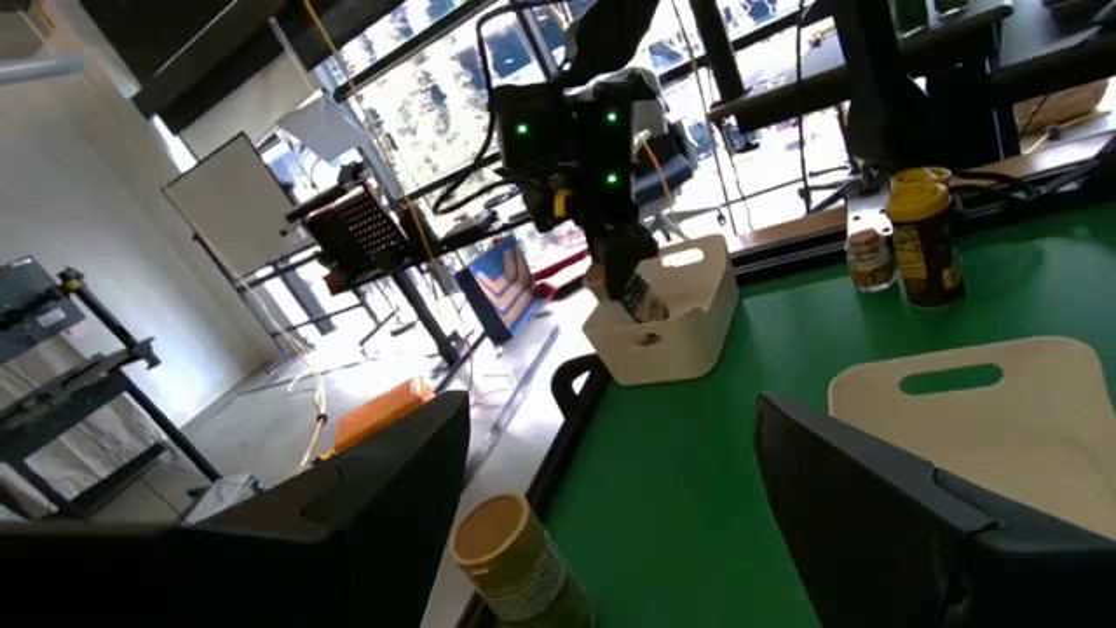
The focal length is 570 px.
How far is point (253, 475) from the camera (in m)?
3.071
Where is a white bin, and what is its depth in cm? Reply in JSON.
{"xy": [665, 349], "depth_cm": 58.8}
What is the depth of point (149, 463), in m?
3.629
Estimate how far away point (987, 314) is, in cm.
48.5
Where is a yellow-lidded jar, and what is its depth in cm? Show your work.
Location: (919, 203)
Endpoints: (917, 181), (933, 306)
Apparent size = sqrt((933 - 917)**2 + (306 - 181)**2) = 126 px
True size ~ 11.7 cm
Distance = focal length * true size / apparent size = 570 * 11.7 / 126 = 52.9 cm
